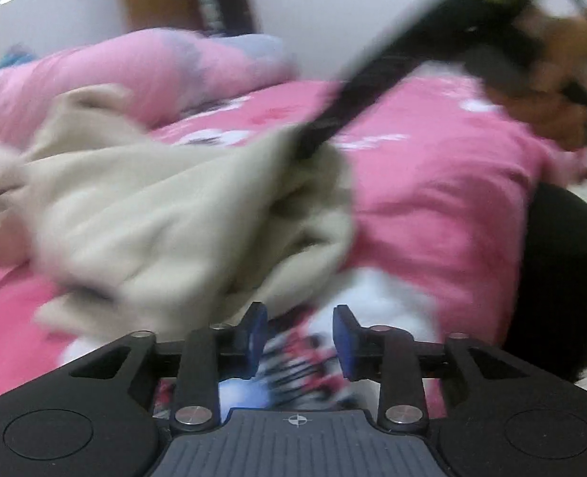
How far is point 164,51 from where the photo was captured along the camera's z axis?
743 millimetres

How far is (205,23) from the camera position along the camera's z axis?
2331 mm

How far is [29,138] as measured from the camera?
1.780 ft

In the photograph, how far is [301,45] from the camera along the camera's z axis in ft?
5.931

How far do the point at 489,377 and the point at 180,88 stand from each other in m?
0.902

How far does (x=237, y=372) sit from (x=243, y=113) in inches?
29.51

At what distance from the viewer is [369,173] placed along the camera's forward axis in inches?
12.21

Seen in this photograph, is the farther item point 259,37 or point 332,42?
point 332,42

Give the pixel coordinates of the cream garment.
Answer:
(184, 220)

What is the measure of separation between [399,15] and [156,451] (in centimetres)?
169.3

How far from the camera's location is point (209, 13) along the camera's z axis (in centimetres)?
232.0

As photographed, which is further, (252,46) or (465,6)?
(252,46)

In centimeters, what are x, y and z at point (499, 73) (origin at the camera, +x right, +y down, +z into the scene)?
(9.4, -7.4, 12.9)

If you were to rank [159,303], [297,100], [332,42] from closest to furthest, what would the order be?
[159,303] → [297,100] → [332,42]

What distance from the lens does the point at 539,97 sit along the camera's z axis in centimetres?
13.8

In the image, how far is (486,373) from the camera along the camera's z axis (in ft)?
0.252

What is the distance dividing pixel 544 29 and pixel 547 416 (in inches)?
6.20

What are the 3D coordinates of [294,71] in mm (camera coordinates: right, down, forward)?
(1, -556, 1096)
